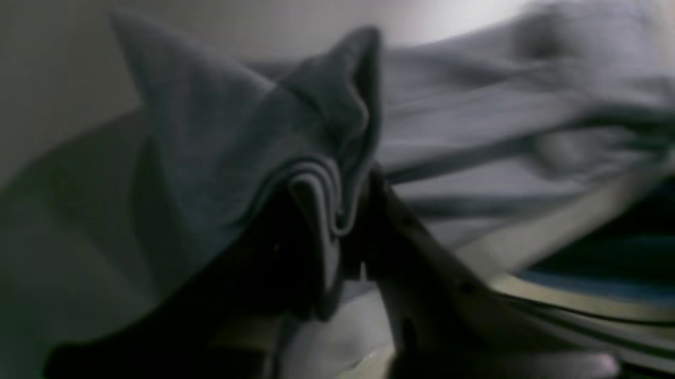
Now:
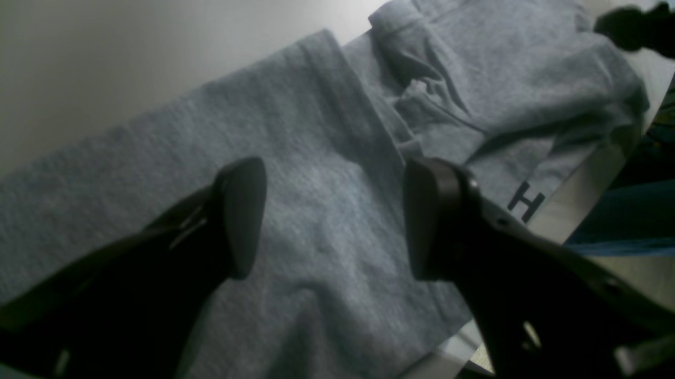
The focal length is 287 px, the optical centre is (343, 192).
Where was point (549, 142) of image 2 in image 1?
[630, 132]
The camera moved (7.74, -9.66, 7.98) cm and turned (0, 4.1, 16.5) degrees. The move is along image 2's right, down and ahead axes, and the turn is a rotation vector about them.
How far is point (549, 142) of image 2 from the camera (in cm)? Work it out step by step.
Match in image 1: (630, 132)
Lens distortion: small
Without the rotation = (630, 132) rotated by (0, -4.1, -16.5) degrees = (566, 64)
Parallax in y = 64 - 142 = -78 px
Pixels from centre = 64 - 192 = -128 px
Depth = (focal length * move down - pixels from centre * move ahead) / parallax = (287 * (-9.66) - (-128) * 7.98) / (-78) = (-2772.42 - (-1021.44)) / (-78) = -1750.98 / (-78) = 22.4 cm
